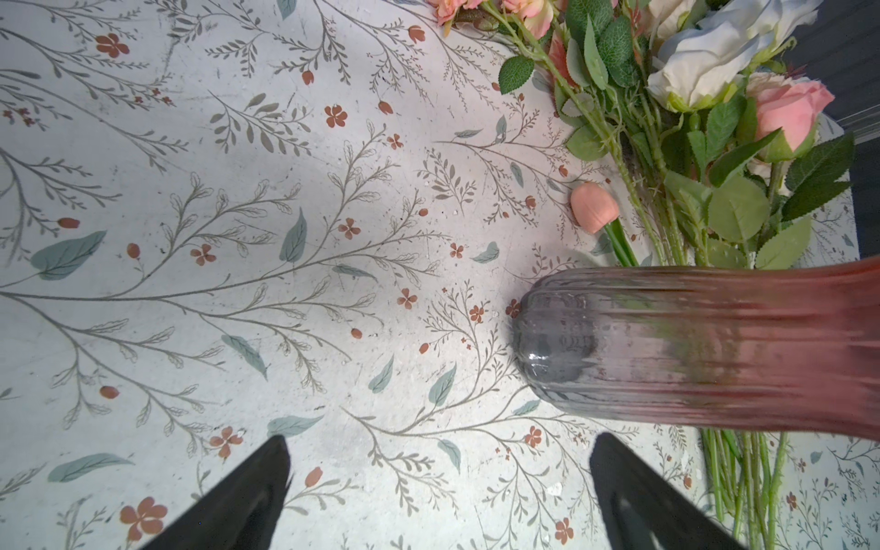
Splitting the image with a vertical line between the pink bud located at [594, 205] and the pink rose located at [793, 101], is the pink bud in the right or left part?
left

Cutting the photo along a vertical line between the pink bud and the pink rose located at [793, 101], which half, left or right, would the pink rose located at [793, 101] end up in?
right

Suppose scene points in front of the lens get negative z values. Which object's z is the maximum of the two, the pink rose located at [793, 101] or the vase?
the vase

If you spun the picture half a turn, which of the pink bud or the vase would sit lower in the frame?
the pink bud

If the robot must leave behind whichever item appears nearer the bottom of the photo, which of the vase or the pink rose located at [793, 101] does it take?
the pink rose

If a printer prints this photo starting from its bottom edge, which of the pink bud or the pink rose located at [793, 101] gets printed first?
the pink bud

